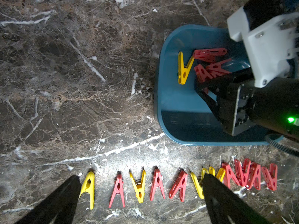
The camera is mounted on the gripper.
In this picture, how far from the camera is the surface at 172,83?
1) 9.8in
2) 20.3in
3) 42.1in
1
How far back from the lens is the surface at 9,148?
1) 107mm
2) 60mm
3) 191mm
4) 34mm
3
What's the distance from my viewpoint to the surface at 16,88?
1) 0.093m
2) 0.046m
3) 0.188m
3
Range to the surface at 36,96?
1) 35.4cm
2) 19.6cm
2
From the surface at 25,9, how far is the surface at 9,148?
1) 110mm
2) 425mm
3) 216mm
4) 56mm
3
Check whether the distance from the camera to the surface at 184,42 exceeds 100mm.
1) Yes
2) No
1
